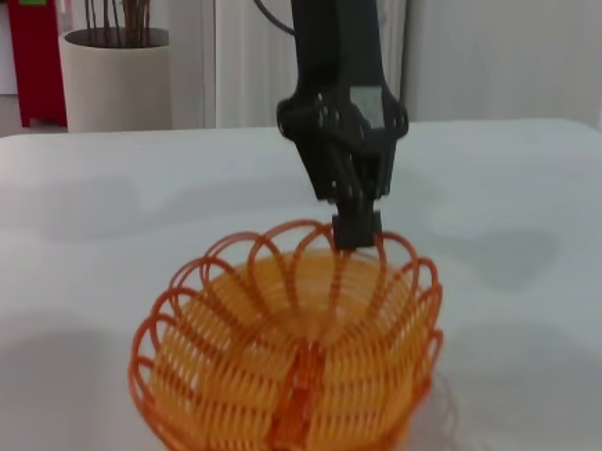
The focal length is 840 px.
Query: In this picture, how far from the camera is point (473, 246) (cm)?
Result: I'd estimate 58.9 centimeters.
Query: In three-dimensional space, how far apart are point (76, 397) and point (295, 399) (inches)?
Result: It comes to 4.4 inches.
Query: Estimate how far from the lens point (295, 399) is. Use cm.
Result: Roughly 38.5 centimeters.
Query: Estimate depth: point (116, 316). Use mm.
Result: It's roughly 487 millimeters from the lens.
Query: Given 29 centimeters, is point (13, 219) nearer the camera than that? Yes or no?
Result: no
